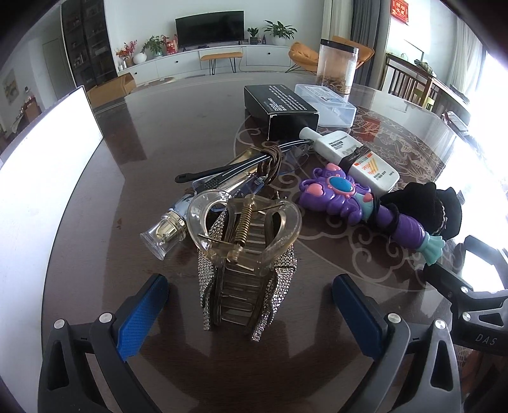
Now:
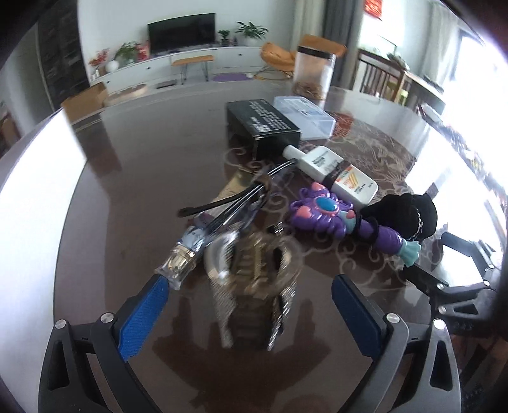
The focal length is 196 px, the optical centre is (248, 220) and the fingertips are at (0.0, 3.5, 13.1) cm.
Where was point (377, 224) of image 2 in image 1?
[398, 211]
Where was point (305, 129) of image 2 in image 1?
[325, 115]
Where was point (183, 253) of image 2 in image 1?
[173, 221]
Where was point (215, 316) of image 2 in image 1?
[199, 293]
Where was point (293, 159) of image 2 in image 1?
[308, 139]
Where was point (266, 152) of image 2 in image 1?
[281, 134]
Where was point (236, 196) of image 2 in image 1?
[238, 163]
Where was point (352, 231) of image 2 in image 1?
[369, 217]
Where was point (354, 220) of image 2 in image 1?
[371, 204]
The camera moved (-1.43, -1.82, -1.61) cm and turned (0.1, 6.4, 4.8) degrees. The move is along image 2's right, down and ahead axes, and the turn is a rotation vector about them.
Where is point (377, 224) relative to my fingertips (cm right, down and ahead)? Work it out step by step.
In image 1: (398, 211)
Lens distortion: too large to triangulate
Estimated depth ~ 14.1 cm
Right of the camera ~ 11.0 cm
Down from the camera ~ 0.3 cm
Offset = (right, down, depth) - fingertips = (11.0, 0.3, 14.1) - (0.0, 3.5, 13.1) = (11.0, -3.2, 1.0) cm
Between the fingers? no
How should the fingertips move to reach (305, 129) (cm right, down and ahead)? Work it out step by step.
In image 1: (325, 115)
Lens distortion: too large to triangulate
Estimated depth ~ 23.7 cm
Right of the camera ~ 7.7 cm
Down from the camera ~ -12.3 cm
Offset = (right, down, depth) - fingertips = (7.7, -12.3, 23.7) - (0.0, 3.5, 13.1) = (7.7, -15.8, 10.6) cm
Between the fingers? no
